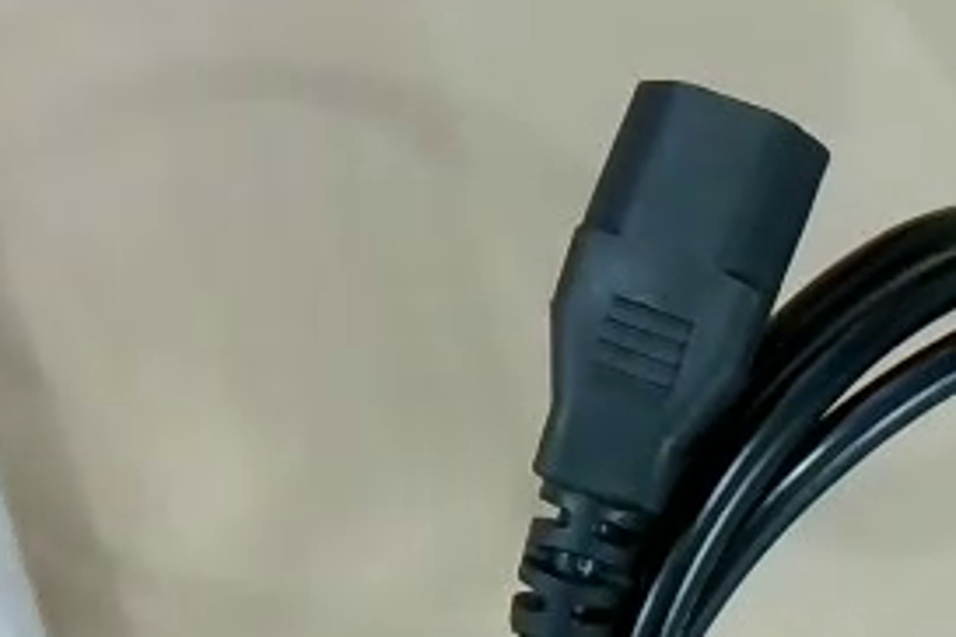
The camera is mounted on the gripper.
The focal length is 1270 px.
> Scanning the photo from its right edge to its left, does the centre come after or before the connector seen at (691, 232)?
after
> Should a planner that only sees the left half of the picture be able to grasp the connector seen at (691, 232)?
no
